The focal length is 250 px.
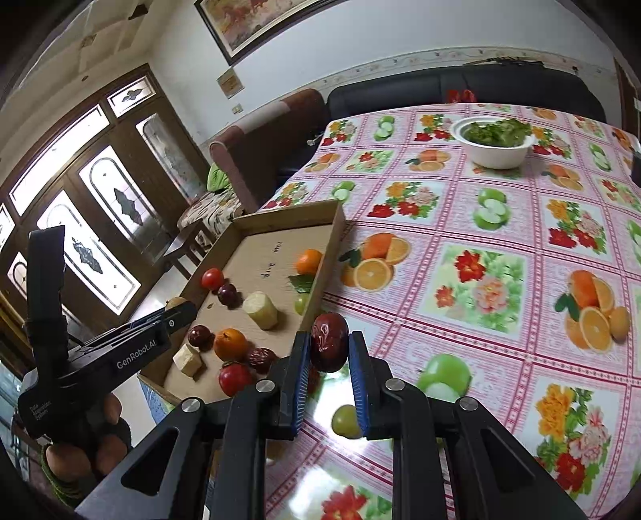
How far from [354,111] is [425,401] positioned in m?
1.749

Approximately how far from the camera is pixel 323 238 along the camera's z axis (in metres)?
0.336

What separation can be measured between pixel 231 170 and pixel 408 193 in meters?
1.272

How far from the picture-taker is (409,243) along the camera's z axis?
0.899 feet

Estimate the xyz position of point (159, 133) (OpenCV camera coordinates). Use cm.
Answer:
(-216.4, -183.5, 224.3)

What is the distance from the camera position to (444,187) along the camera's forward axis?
313mm

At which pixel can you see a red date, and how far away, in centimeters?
(329,342), 11.0 centimeters

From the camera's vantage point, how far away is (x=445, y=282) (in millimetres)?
220

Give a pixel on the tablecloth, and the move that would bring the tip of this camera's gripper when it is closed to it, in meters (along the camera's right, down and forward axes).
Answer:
[480, 287], offset (0.143, -0.025, 0.070)

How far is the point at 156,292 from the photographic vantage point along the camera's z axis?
2472 millimetres

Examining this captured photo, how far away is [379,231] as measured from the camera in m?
0.308

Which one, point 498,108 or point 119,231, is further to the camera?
point 119,231

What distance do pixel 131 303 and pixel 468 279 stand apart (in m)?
3.391

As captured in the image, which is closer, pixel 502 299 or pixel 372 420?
pixel 372 420

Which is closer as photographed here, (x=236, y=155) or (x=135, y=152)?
(x=236, y=155)

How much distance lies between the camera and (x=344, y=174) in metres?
0.447

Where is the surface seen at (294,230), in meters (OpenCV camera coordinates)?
(-0.051, -0.070, 0.376)

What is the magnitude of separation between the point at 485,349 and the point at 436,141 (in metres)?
0.412

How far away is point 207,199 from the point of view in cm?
234.9
